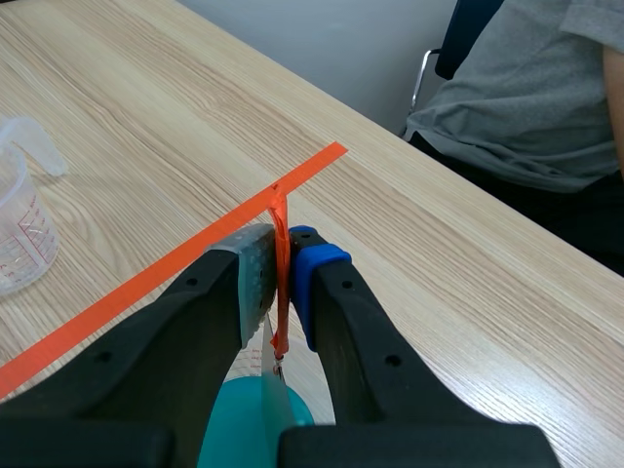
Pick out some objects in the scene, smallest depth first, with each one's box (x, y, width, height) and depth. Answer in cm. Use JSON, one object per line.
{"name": "teal container", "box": [198, 376, 116, 92], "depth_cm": 21.6}
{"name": "clear plastic measuring cup", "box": [0, 117, 66, 178], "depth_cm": 25.7}
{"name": "orange tape", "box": [0, 142, 347, 256], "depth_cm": 26.3}
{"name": "chair", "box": [410, 0, 93, 113], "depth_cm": 67.9}

